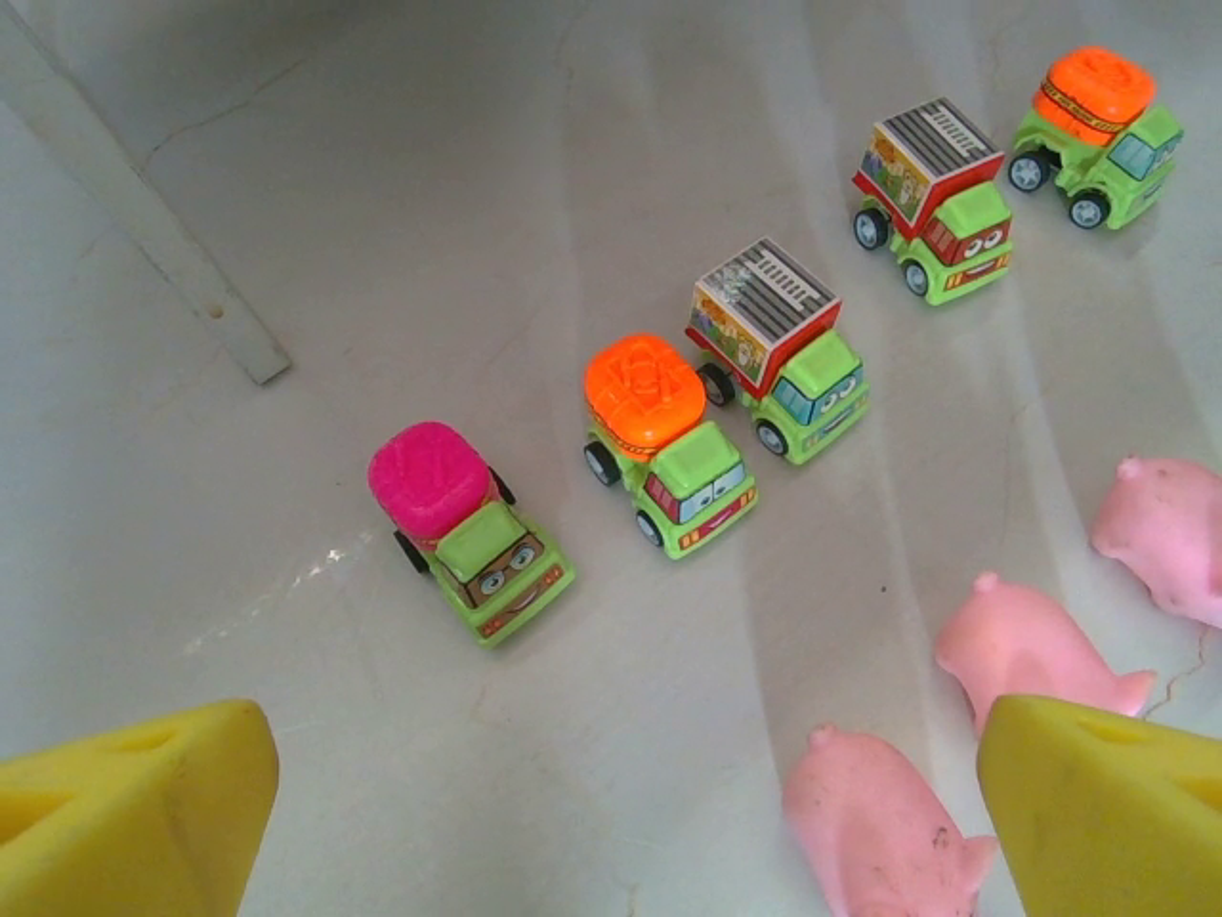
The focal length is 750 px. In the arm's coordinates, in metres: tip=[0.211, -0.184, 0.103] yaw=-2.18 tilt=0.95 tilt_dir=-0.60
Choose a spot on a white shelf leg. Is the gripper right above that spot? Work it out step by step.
White shelf leg: pixel (41, 90)
Spot straight below the gripper: (631, 798)
Gap right in the picture ≈ -0.110 m
Gap up in the picture ≈ 0.116 m
Picture right, in the arm's axes = (cos(yaw), sin(yaw)) = (cos(-2.18), sin(-2.18)) = (-0.572, -0.820)
Picture up, in the arm's axes = (-sin(yaw), cos(yaw)) = (0.820, -0.572)
Move = gap right * picture right + gap up * picture up = -0.110 * (-0.572, -0.820) + 0.116 * (0.820, -0.572) = (0.158, 0.024) m
Goal = tip + move = (0.211, -0.184) + (0.158, 0.024) = (0.369, -0.160) m
Length of the move = sqrt(0.158^2 + 0.024^2) = 0.160 m
Lined up (within 0.02 m)? 0.160 >= 0.02, so no
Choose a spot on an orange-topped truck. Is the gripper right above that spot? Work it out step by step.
Orange-topped truck: pixel (684, 476)
Spot straight below the gripper: (631, 798)
Gap right in the picture ≈ 0.014 m
Gap up in the picture ≈ 0.068 m
Picture right, in the arm's axes = (cos(yaw), sin(yaw)) = (cos(-2.18), sin(-2.18)) = (-0.572, -0.820)
Picture up, in the arm's axes = (-sin(yaw), cos(yaw)) = (0.820, -0.572)
Move = gap right * picture right + gap up * picture up = 0.014 * (-0.572, -0.820) + 0.068 * (0.820, -0.572) = (0.048, -0.050) m
Goal = tip + move = (0.211, -0.184) + (0.048, -0.050) = (0.259, -0.234) m
Length of the move = sqrt(0.048^2 + (-0.050)^2) = 0.069 m
Lined up (within 0.02 m)? 0.069 >= 0.02, so no
